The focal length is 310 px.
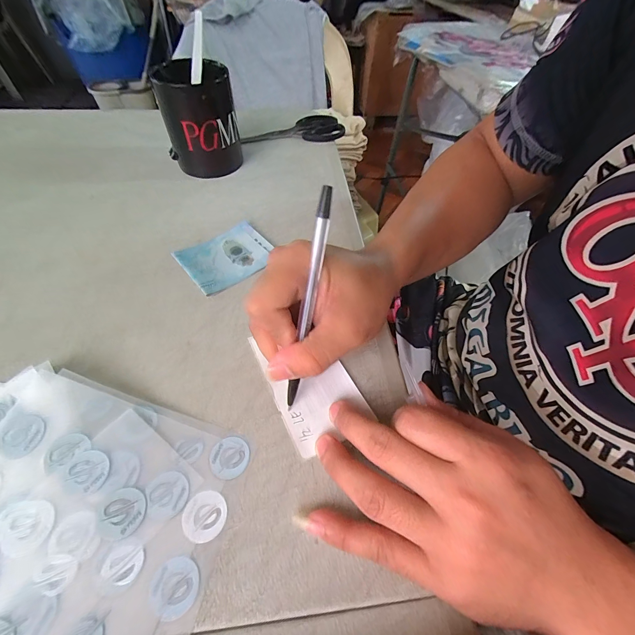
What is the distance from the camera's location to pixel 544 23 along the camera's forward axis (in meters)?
0.838

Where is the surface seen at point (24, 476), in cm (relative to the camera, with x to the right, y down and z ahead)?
(-16.9, 9.2, 17.6)

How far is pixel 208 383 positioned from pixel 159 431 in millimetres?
42

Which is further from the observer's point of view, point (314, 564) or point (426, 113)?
point (426, 113)

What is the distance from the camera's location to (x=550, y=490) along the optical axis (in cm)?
15.2

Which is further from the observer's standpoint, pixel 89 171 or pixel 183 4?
pixel 183 4

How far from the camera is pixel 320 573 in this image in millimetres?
162

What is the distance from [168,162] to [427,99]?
3.997ft

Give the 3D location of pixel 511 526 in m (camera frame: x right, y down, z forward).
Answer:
(0.089, 0.096, 0.140)

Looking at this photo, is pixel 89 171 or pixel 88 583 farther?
pixel 89 171

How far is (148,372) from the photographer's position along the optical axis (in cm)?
22.6

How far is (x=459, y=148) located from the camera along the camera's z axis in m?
0.311

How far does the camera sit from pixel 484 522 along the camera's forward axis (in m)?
0.139

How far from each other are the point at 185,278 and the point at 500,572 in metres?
0.286

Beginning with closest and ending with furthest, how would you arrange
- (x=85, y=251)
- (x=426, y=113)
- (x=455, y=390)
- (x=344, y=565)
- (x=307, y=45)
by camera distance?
(x=344, y=565), (x=85, y=251), (x=455, y=390), (x=307, y=45), (x=426, y=113)

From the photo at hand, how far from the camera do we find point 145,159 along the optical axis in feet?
1.325

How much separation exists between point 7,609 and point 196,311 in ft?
0.620

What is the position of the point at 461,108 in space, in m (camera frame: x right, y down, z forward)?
(0.559, -0.808, 1.185)

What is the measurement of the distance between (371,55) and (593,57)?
86.33 inches

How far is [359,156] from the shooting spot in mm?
759

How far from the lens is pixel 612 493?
22.3 centimetres

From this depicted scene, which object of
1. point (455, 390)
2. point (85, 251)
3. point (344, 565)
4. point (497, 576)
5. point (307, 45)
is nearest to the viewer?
point (497, 576)

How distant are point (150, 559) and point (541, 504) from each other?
201mm
